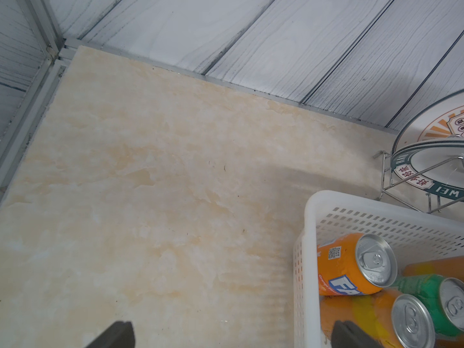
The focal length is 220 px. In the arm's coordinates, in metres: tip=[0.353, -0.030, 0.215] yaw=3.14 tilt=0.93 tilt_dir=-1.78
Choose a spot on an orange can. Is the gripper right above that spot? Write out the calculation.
Orange can: at (357, 263)
Where the gripper would land: (183, 312)
Gap right in the picture: about 0.162 m
Gap up in the picture: about 0.043 m
Picture right, in the arm's axes = (cos(yaw), sin(yaw)) = (cos(3.14), sin(3.14)) = (-1.000, 0.002)
Picture up, in the arm's axes = (-sin(yaw), cos(yaw)) = (-0.002, -1.000)
Move = gap right * picture right + gap up * picture up = 0.162 * (-1.000, 0.002) + 0.043 * (-0.002, -1.000) = (-0.162, -0.043) m
Goal = tip + move = (0.353, -0.030) + (-0.162, -0.043) = (0.191, -0.073) m
Distance to move = sqrt((-0.162)^2 + (-0.043)^2) = 0.168 m
Lined up (within 0.02 m)? 0.168 >= 0.02, so no
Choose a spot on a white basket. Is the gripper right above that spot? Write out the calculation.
White basket: at (423, 236)
Where the gripper would land: (183, 312)
Gap right in the picture: about 0.338 m
Gap up in the picture: about 0.094 m
Picture right, in the arm's axes = (cos(yaw), sin(yaw)) = (cos(3.14), sin(3.14)) = (-1.000, 0.002)
Picture up, in the arm's axes = (-sin(yaw), cos(yaw)) = (-0.002, -1.000)
Move = gap right * picture right + gap up * picture up = 0.338 * (-1.000, 0.002) + 0.094 * (-0.002, -1.000) = (-0.338, -0.093) m
Goal = tip + move = (0.353, -0.030) + (-0.338, -0.093) = (0.015, -0.123) m
Distance to move = sqrt((-0.338)^2 + (-0.093)^2) = 0.351 m
Lined up (within 0.02 m)? 0.351 >= 0.02, so no
